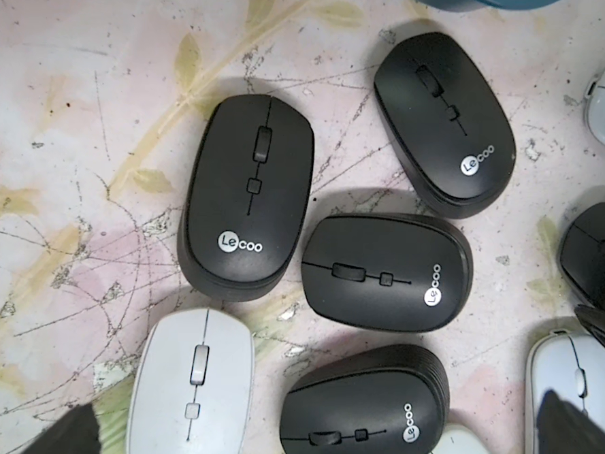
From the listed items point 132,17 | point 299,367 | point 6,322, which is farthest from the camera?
point 299,367

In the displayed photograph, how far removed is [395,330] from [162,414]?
0.122 m

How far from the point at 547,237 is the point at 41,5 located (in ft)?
1.000

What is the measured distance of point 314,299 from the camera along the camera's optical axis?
0.249 metres

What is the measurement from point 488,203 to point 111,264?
0.657 feet

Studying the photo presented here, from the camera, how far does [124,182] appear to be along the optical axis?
233 millimetres

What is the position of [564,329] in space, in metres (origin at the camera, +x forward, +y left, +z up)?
(0.299, -0.170, -0.060)

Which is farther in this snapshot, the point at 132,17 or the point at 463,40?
the point at 463,40

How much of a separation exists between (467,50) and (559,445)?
210 mm

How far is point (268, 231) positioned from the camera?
0.221 metres

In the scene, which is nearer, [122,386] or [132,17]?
[132,17]

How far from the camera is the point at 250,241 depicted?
0.719 ft

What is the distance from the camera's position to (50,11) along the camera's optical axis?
0.211m

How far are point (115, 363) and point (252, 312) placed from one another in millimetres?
73

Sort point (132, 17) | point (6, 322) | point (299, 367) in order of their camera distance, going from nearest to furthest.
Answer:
point (132, 17) → point (6, 322) → point (299, 367)

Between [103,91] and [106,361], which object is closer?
[103,91]

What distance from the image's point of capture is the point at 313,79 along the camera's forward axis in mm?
239

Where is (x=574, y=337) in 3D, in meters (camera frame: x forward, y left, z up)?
(0.287, -0.170, -0.063)

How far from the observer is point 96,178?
23.1cm

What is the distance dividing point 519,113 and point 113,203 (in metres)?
0.233

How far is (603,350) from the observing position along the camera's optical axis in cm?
29.0

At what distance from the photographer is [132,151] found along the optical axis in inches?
9.09

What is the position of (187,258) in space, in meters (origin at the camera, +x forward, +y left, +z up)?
(0.222, 0.054, -0.012)
